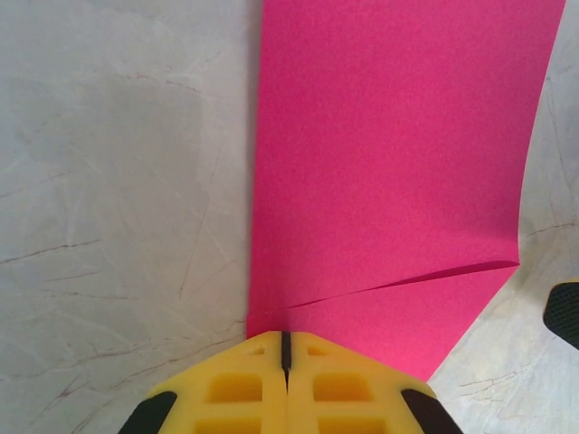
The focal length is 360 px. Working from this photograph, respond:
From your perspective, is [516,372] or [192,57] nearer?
[192,57]

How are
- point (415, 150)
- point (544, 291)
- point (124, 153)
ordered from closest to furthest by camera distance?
point (124, 153)
point (415, 150)
point (544, 291)

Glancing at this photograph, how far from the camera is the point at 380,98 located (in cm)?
9.0

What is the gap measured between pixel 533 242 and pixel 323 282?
8.8 centimetres

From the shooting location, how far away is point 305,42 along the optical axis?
0.080 m

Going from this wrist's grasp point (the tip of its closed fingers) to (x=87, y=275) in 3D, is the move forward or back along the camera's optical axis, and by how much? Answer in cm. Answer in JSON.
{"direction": "back", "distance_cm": 2.0}

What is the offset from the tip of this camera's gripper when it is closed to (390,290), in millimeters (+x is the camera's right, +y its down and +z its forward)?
(30, -14, 12)

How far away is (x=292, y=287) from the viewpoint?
0.092m

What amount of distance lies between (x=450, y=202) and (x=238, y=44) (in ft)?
0.246

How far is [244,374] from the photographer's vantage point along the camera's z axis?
69 mm

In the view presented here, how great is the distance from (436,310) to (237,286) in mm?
68

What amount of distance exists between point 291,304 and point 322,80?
0.184 ft

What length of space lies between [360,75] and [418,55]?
0.74 inches

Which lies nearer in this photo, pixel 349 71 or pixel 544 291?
pixel 349 71

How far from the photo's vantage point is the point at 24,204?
0.218ft

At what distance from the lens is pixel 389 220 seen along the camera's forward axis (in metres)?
0.099

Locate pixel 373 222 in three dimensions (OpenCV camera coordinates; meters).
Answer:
(0.024, 0.001, 0.097)

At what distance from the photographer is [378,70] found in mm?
89

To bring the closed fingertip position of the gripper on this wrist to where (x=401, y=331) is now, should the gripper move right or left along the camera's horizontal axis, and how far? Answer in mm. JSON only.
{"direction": "right", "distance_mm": 36}

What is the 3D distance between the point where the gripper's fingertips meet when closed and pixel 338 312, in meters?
0.018

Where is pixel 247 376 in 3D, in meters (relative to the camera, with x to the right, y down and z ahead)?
(-0.007, 0.031, 0.069)

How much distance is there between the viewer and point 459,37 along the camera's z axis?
3.79 inches

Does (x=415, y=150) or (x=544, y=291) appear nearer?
(x=415, y=150)

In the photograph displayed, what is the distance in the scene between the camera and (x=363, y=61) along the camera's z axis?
8.6cm

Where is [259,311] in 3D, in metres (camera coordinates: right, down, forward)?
(-0.006, 0.024, 0.090)

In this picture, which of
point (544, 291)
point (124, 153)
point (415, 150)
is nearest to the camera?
point (124, 153)
